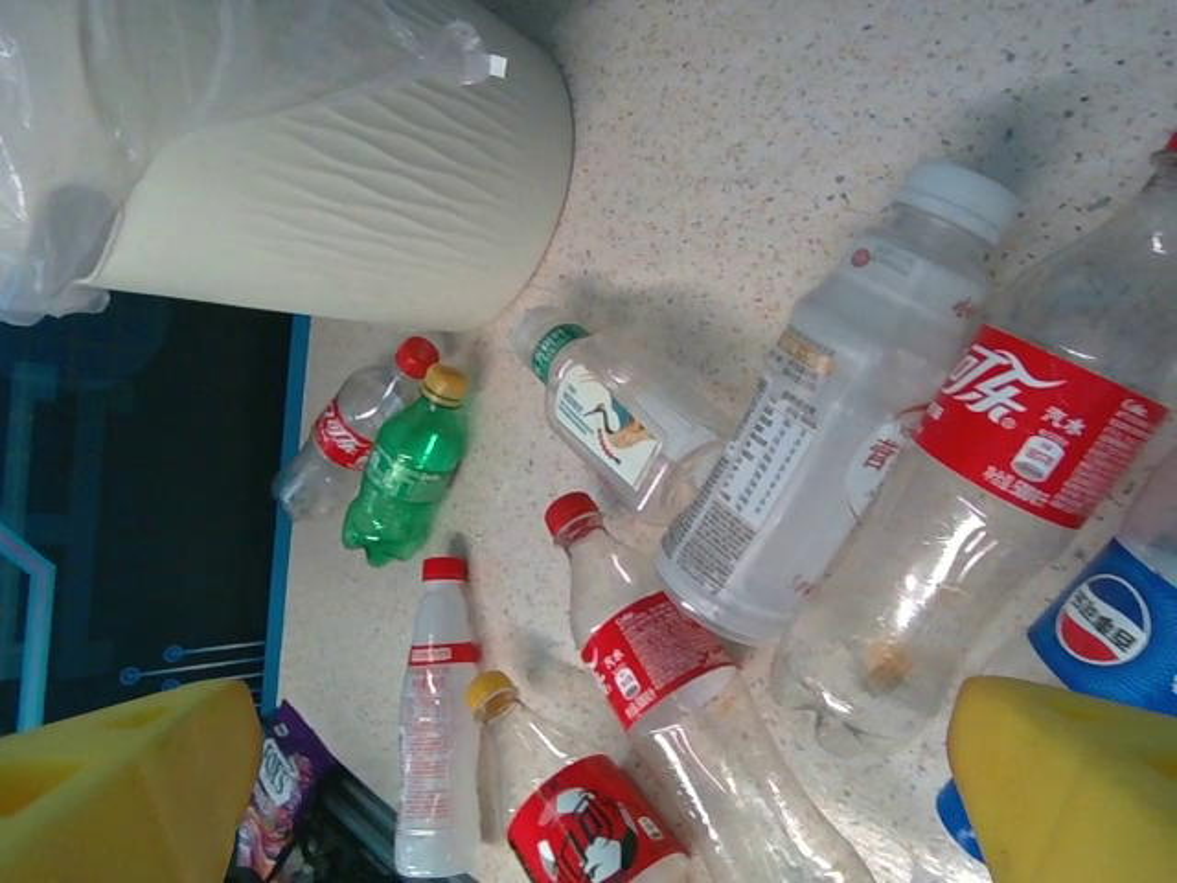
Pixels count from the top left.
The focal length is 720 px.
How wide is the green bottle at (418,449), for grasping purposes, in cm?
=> About 5.9 centimeters
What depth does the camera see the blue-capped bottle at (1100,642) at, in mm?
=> About 205 millimeters
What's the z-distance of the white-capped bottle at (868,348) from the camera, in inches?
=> About 10.1 inches
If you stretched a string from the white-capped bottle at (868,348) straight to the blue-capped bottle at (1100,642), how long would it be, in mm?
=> About 115 millimeters
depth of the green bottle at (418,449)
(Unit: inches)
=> About 20.1 inches
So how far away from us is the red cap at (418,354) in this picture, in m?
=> About 0.528 meters
